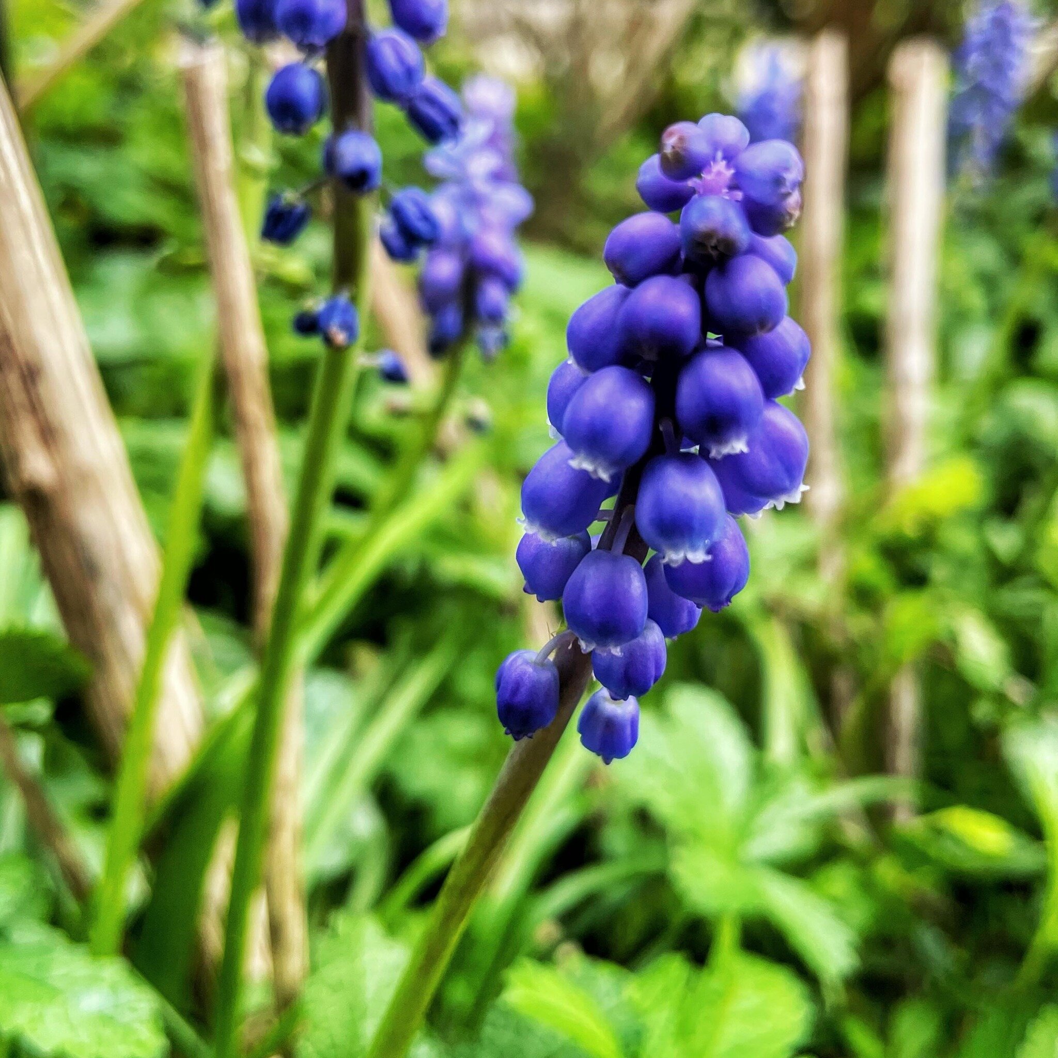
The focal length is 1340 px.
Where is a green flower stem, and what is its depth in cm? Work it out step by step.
Location: (153, 669)
Opposite edges: (98, 952), (213, 347)
Size in the image = √((213 - 98)² + (952 - 347)²) = 616 px
True size ≈ 5.6 cm
Distance = focal length × true size / size in the image = 1340 × 5.6 / 616 = 12.2 cm
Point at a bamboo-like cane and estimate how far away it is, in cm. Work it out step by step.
Location: (258, 473)
Opposite edges: (214, 43), (295, 992)
Size in the image = √((295 - 214)² + (992 - 43)²) = 952 px
True size ≈ 9.4 cm
Distance = focal length × true size / size in the image = 1340 × 9.4 / 952 = 13.2 cm
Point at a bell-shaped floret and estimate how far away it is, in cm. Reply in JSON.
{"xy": [714, 571], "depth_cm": 7.8}
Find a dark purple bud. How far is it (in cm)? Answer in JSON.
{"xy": [609, 421], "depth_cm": 7.4}
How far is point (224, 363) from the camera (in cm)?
13.2
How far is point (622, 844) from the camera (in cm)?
16.1
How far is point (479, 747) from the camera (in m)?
0.168
